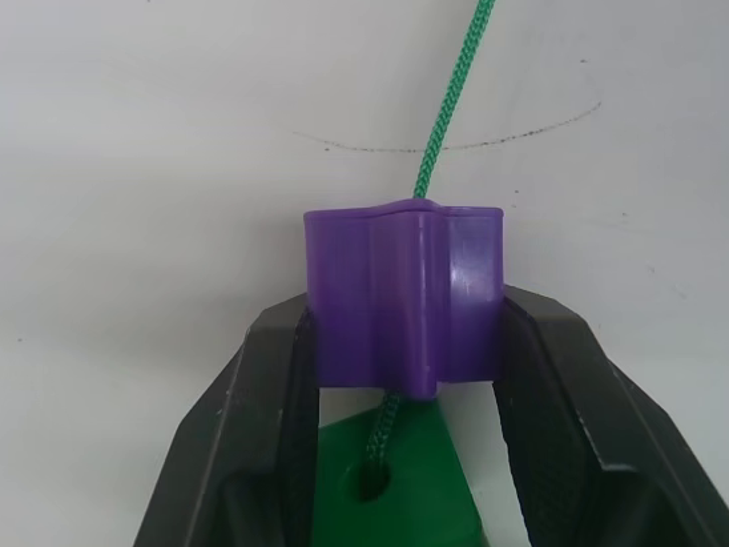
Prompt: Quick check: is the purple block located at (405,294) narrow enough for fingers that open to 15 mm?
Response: No.

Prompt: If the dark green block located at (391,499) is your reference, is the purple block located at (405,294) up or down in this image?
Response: up

